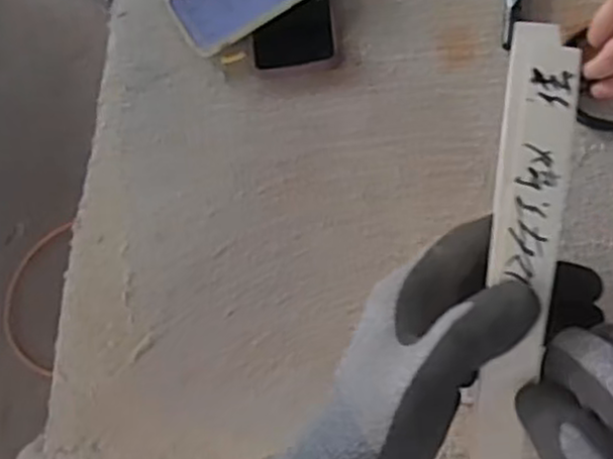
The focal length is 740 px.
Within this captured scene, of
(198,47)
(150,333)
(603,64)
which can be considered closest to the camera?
(603,64)

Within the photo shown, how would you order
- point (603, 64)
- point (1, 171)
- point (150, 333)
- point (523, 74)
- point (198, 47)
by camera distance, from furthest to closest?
point (1, 171), point (198, 47), point (150, 333), point (603, 64), point (523, 74)

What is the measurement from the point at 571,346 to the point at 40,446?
0.449 meters

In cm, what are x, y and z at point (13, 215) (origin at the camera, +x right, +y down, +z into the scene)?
(-62.5, -3.2, 168.5)

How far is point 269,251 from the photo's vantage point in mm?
608

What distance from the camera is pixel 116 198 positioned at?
0.657 m

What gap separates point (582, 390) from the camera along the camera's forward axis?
0.283 meters

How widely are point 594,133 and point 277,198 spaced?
26.5 centimetres

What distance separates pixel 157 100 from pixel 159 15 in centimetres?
8.3

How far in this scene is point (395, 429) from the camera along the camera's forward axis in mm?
310

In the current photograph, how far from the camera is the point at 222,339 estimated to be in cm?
58.7

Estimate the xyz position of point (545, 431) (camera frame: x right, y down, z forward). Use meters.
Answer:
(0.094, 0.079, 0.285)

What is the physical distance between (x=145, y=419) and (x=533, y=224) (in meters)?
0.385

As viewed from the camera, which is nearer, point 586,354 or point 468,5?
point 586,354

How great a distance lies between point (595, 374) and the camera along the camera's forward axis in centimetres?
27.8

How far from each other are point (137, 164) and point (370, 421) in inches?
16.32

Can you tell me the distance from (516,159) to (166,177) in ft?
1.332

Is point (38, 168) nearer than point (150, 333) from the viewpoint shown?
No

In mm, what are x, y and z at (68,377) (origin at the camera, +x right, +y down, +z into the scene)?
(-183, 115, 606)

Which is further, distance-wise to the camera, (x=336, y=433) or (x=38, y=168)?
(x=38, y=168)

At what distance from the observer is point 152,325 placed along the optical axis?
23.86 inches

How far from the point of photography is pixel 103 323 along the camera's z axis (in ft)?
2.005

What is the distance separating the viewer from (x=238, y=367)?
581mm
